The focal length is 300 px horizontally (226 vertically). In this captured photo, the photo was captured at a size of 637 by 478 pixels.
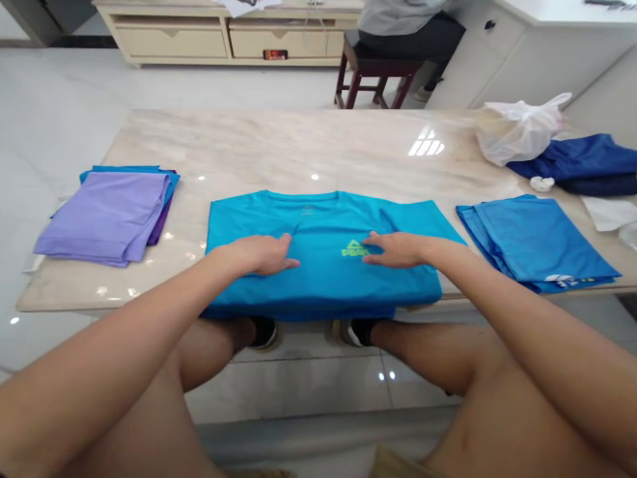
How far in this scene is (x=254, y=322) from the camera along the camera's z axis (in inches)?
27.46

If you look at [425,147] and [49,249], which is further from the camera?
[425,147]

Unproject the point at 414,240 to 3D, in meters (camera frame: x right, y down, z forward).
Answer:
(0.133, 0.002, 0.432)

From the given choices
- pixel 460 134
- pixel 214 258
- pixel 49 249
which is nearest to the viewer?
pixel 214 258

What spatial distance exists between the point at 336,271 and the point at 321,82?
1733 millimetres

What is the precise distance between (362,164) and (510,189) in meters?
0.355

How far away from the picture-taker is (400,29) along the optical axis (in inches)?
36.47

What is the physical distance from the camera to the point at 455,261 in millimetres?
380

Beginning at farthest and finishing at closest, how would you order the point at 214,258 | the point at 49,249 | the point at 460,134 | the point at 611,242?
the point at 460,134 > the point at 611,242 > the point at 49,249 > the point at 214,258

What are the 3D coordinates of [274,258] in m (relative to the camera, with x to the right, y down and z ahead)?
(-0.061, 0.034, 0.423)

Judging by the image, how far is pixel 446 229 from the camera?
632mm

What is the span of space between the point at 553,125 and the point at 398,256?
59.8 cm

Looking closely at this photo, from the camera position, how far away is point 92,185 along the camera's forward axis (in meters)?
0.567

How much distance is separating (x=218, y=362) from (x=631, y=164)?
0.996m

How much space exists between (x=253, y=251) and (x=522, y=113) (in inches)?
28.40

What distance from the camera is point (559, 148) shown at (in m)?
0.733

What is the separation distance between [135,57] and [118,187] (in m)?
1.800

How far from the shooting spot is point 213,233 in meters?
0.574

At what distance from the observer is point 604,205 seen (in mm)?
679

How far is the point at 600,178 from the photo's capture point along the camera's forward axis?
0.705 metres

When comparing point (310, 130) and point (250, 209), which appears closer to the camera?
point (250, 209)

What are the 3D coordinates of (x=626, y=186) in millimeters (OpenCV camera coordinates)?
(729, -166, 729)

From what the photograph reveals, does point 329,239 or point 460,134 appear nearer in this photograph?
point 329,239
